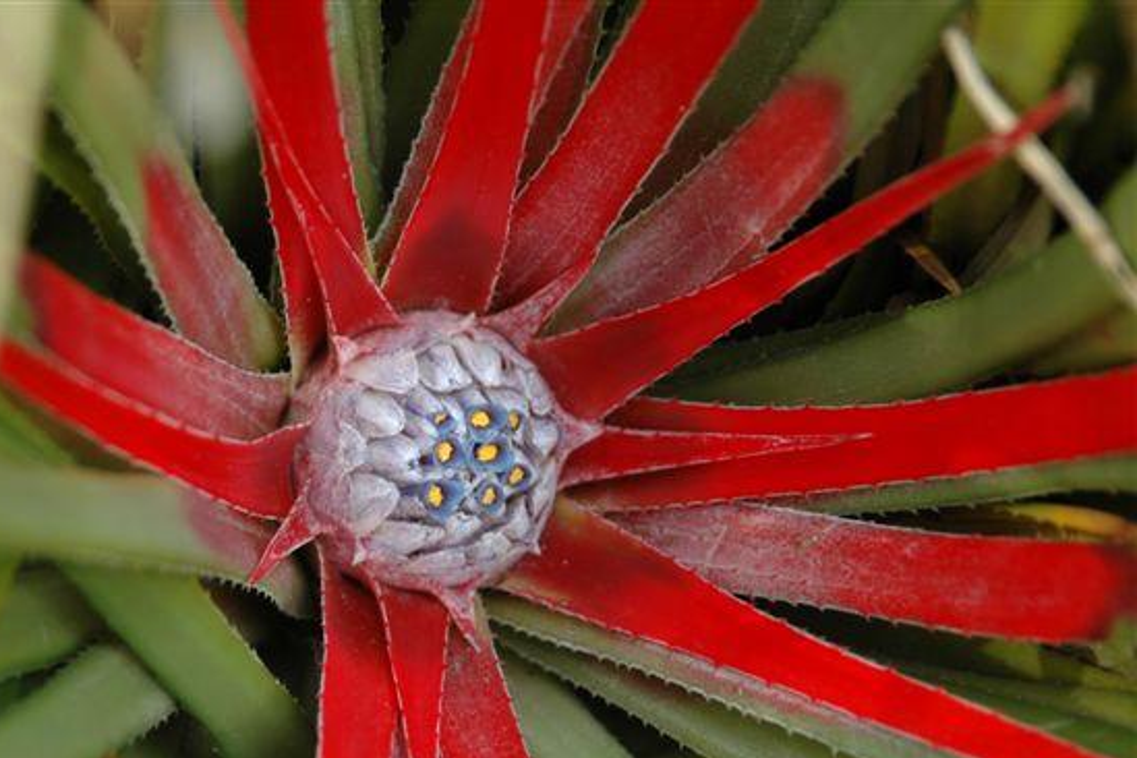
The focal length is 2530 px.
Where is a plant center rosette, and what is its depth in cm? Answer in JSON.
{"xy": [429, 454], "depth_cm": 38.1}
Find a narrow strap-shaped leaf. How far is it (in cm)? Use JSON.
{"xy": [746, 284], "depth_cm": 38.4}
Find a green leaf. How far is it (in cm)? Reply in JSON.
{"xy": [924, 334], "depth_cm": 42.2}
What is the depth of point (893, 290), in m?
0.47
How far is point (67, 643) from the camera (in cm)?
37.4
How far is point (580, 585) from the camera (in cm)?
40.3
